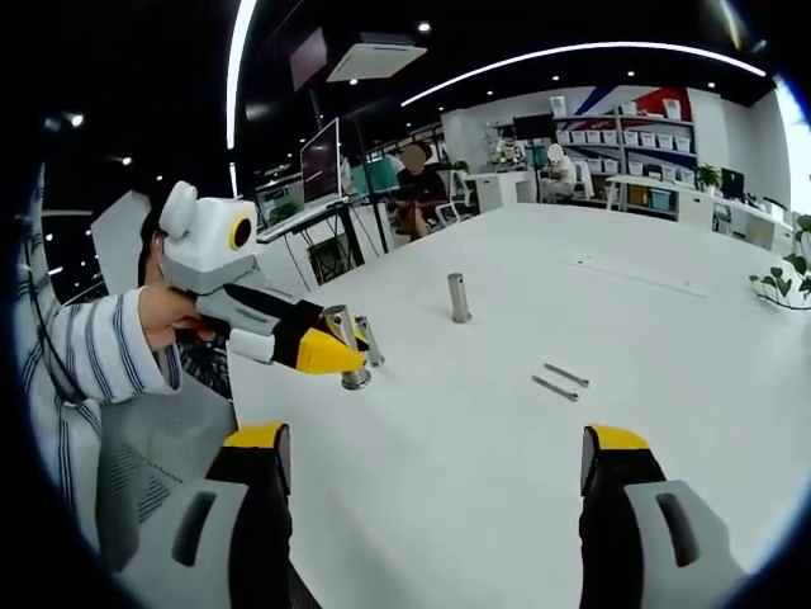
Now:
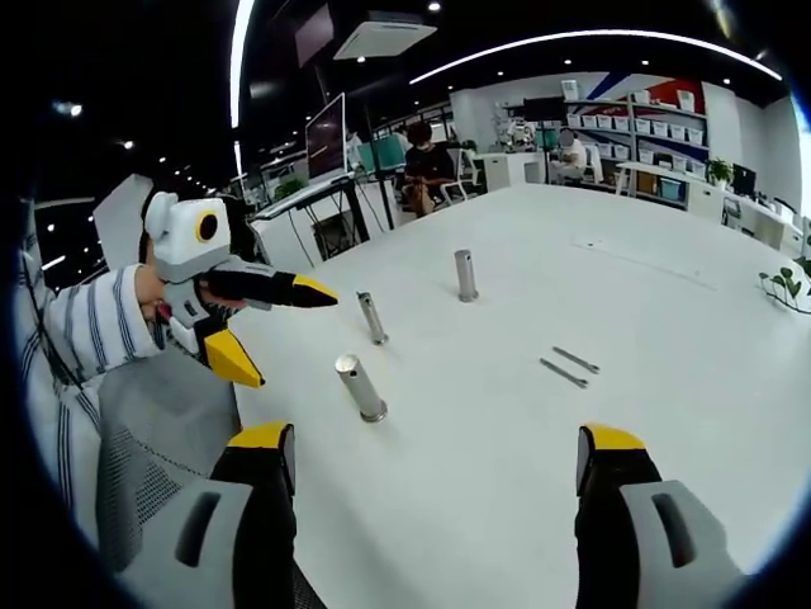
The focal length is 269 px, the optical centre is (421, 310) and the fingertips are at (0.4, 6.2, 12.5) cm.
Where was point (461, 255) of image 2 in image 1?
[454, 278]
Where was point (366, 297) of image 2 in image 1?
[363, 321]
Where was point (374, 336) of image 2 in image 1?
[371, 358]
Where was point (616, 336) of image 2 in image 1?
[606, 349]
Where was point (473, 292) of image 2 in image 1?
[466, 314]
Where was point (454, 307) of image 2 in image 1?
[448, 329]
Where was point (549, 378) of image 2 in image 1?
[542, 394]
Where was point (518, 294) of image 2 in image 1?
[510, 314]
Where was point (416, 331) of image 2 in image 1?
[411, 353]
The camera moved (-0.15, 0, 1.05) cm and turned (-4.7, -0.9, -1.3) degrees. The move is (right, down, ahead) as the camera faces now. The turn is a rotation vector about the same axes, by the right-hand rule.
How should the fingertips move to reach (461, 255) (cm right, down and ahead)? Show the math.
Match in image 1: (454, 278)
Lens distortion: small
With the camera's turn undone = (454, 278) rotated by (4.7, 0.9, 1.3) degrees = (460, 256)
Parallax in x = 460 - 461 = -1 px, too small to triangulate
Depth ~ 31.0 cm
Right of the camera = (x - centre x) * depth / focal length = (461 - 421) * 31.0 / 269 = 4.6 cm
Down from the camera = (y - centre y) * depth / focal length = (255 - 310) * 31.0 / 269 = -6.3 cm
From the fingertips = (right, down, depth) - fingertips = (4.6, -6.3, 31.0) - (0.4, 6.2, 12.5) = (4.2, -12.5, 18.5) cm
Between the fingers? no
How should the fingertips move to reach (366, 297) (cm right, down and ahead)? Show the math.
Match in image 1: (363, 321)
Lens distortion: small
With the camera's turn undone = (363, 321) rotated by (4.7, 0.9, 1.3) degrees = (367, 298)
Parallax in x = 367 - 366 = 1 px, too small to triangulate
Depth ~ 27.5 cm
Right of the camera = (x - centre x) * depth / focal length = (366 - 421) * 27.5 / 269 = -5.6 cm
Down from the camera = (y - centre y) * depth / focal length = (297 - 310) * 27.5 / 269 = -1.3 cm
From the fingertips = (right, down, depth) - fingertips = (-5.6, -1.3, 27.5) - (0.4, 6.2, 12.5) = (-6.0, -7.5, 15.0) cm
Between the fingers? no
